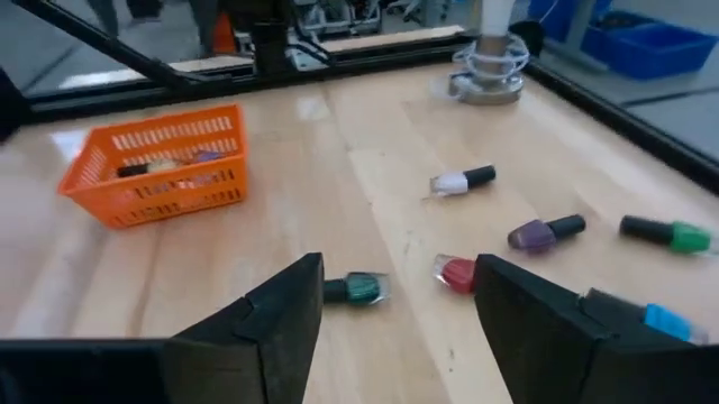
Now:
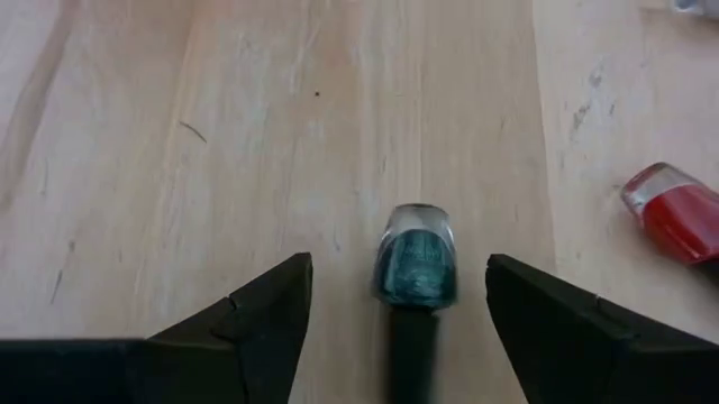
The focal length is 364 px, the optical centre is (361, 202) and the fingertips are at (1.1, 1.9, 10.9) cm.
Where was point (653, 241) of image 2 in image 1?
[454, 290]
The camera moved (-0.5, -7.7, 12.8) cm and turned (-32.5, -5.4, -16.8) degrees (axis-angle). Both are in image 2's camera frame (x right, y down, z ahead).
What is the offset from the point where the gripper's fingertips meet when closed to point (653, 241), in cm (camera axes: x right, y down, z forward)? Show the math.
Match in image 1: (454, 290)
Lens distortion: small
Corrected for the turn = (454, 290) rotated by (32.5, 5.4, 16.8) degrees = (493, 110)
Shift in x = 493 - 653 = -160 px
Pixels from centre = 493 - 361 = 132 px
Depth = (focal length × move right - pixels from centre × move ahead) / shift = (364 × (-0.5) - 132 × 12.8) / (-160) = (-182 - 1689.6) / (-160) = -1871.6 / (-160) = 11.7 cm
Right of the camera = (x - centre x) × depth / focal length = (653 - 361) × 11.7 / 364 = 9.4 cm
Down from the camera = (y - centre y) × depth / focal length = (241 - 202) × 11.7 / 364 = 1.3 cm
Offset = (right, down, depth) - fingertips = (9.4, 1.3, 11.7) - (1.1, 1.9, 10.9) = (8.3, -0.6, 0.8) cm
If I closed now, would that point be between the fingertips? no
